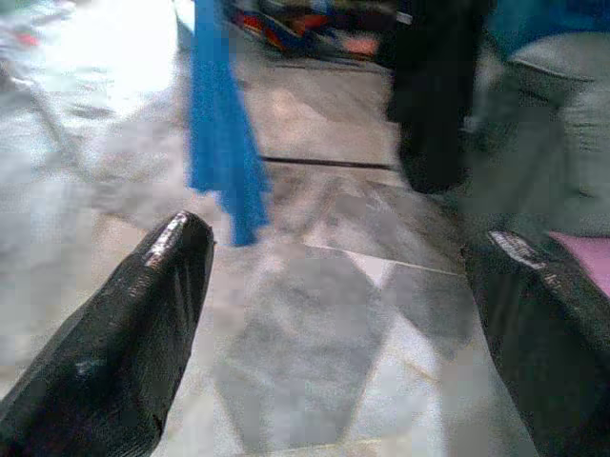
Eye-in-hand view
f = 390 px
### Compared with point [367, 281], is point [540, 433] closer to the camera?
yes

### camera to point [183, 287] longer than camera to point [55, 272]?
no

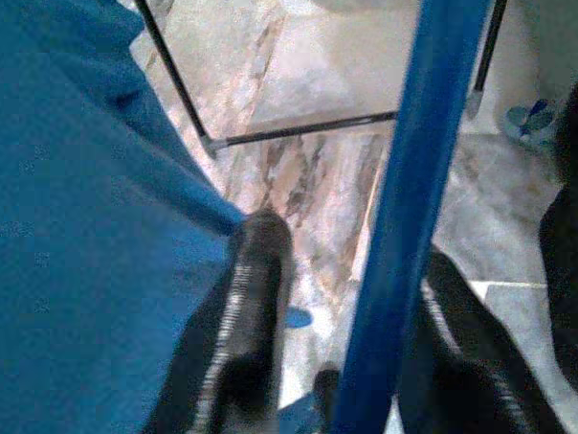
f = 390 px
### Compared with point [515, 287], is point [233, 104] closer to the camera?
no

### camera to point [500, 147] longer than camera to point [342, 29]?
no

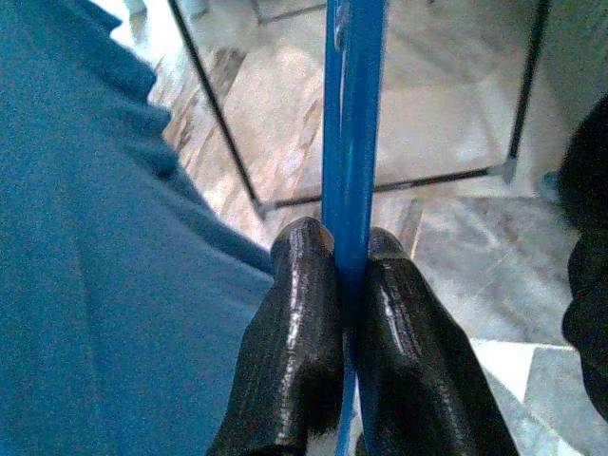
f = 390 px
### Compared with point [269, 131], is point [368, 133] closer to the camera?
yes

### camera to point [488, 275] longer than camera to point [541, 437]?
yes

